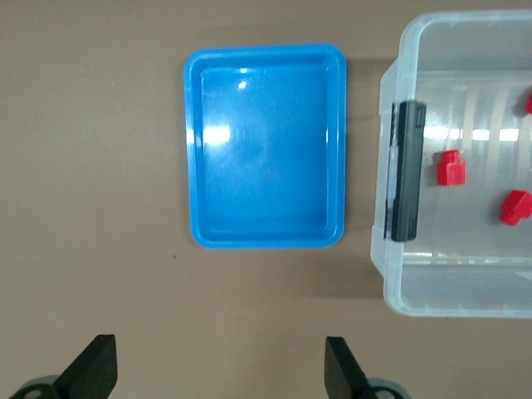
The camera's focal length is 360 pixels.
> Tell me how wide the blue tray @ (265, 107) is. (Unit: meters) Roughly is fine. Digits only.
0.26
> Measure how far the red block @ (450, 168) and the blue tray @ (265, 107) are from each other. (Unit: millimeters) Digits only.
322
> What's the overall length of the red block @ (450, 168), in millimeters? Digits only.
57
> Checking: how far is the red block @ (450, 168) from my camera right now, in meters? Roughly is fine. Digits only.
0.57
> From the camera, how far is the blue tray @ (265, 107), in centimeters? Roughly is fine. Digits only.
61
